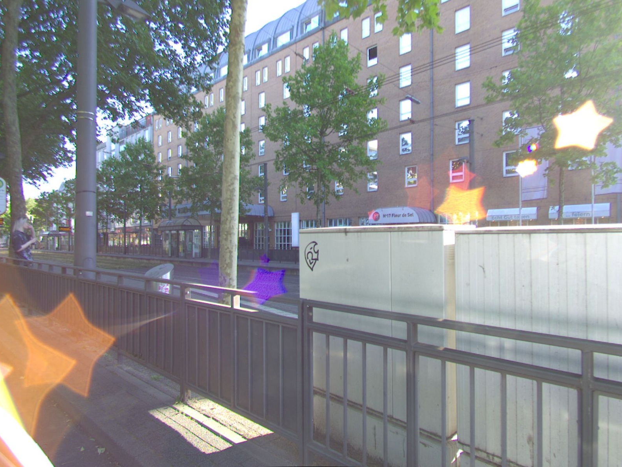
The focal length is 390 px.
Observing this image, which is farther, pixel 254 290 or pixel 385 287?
pixel 385 287

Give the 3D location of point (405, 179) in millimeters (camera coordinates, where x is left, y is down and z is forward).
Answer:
(-7885, -4367, 32236)

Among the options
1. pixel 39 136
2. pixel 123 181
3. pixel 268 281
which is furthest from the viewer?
pixel 123 181

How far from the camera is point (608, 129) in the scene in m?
13.2

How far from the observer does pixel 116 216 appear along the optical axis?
44.9 metres

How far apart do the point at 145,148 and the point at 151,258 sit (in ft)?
40.6

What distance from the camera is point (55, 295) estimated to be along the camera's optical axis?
590cm

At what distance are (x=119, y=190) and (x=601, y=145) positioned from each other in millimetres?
44982

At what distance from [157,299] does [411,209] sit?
2259cm

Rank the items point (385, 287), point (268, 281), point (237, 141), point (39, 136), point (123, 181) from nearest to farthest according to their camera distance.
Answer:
point (237, 141) → point (385, 287) → point (268, 281) → point (39, 136) → point (123, 181)

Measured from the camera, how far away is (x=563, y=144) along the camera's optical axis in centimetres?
1177

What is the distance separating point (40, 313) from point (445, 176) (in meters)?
28.1

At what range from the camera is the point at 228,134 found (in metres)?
3.82

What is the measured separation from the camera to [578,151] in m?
10.9

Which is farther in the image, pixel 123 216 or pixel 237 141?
pixel 123 216

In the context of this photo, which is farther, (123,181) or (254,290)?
(123,181)

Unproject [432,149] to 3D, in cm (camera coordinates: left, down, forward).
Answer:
(-958, -645, 3048)

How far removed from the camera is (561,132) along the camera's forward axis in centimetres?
1236

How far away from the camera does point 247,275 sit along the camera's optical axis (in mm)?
19231

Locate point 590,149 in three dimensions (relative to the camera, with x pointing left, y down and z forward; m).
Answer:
(-7.88, -2.30, 10.83)

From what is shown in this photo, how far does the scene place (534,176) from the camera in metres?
21.3

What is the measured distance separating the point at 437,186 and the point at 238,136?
1126 inches

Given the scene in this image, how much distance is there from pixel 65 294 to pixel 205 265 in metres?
18.8
